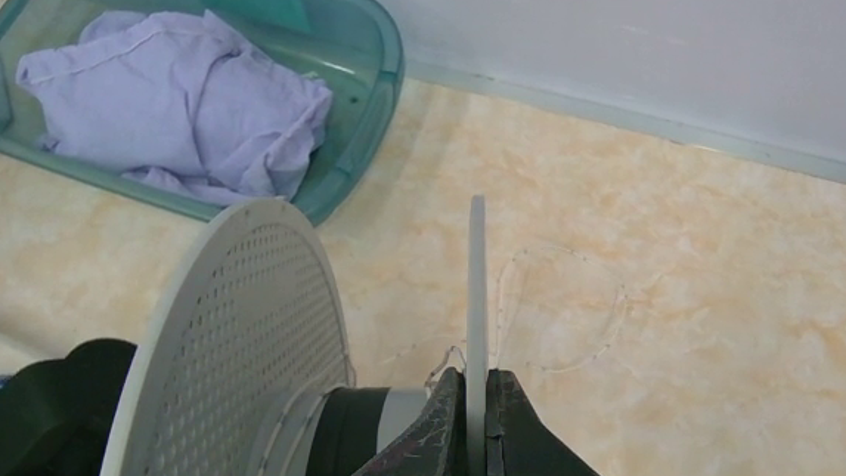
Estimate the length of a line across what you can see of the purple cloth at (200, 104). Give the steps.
Physical size ≈ 25.3 cm
Edge pixels: (40, 51), (317, 144)
Apparent size = √((317 − 40)² + (144 − 51)²) = 292 px
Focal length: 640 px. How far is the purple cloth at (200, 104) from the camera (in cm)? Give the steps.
Depth = focal length × physical size ÷ apparent size = 640 × 25.3 ÷ 292 = 55.5 cm
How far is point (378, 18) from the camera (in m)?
0.568
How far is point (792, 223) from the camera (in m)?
0.597
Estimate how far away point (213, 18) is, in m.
0.591
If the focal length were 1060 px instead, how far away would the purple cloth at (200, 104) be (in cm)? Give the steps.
Depth = focal length × physical size ÷ apparent size = 1060 × 25.3 ÷ 292 = 91.8 cm
